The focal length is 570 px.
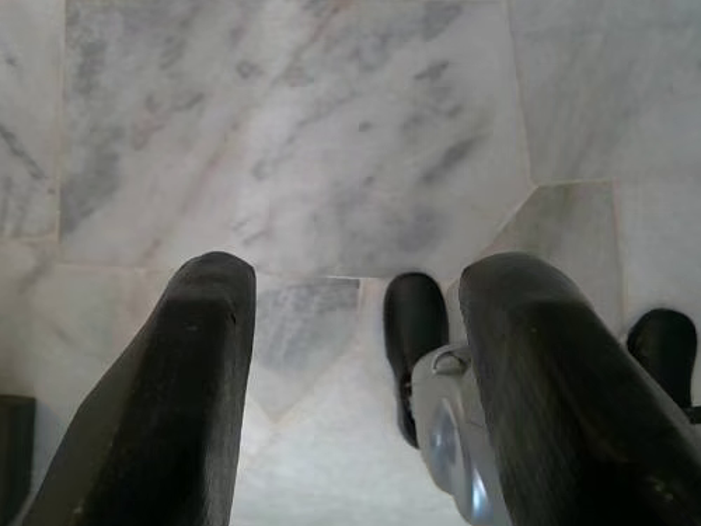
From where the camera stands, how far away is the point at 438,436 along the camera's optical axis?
322mm

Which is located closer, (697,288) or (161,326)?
(161,326)

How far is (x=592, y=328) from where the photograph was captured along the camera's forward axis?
75 mm

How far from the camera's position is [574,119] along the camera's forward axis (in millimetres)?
638

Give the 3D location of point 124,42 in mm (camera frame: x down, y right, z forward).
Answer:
(-256, -264, 638)

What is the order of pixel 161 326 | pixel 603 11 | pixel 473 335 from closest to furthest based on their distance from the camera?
1. pixel 161 326
2. pixel 473 335
3. pixel 603 11

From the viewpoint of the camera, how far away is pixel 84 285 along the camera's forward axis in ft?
2.149

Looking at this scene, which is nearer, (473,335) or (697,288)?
(473,335)

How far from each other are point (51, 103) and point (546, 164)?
0.573 meters

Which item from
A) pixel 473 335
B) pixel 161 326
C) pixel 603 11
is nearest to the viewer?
pixel 161 326

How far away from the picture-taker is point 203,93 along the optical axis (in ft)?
2.107

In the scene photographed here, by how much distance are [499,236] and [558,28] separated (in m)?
0.239

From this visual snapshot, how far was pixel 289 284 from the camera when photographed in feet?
2.130

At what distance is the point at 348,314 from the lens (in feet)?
2.132

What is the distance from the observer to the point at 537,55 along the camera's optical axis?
0.635 m

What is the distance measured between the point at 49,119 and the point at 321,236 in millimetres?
349

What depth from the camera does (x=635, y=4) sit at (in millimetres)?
633

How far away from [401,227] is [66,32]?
0.452 meters

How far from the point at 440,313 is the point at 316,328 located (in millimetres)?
140

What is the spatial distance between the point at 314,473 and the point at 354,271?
23.6 cm

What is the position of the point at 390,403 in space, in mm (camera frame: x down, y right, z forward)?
(158, 44, 654)

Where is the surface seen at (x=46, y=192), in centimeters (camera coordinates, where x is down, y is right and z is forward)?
(-8.3, -35.9, 64.9)
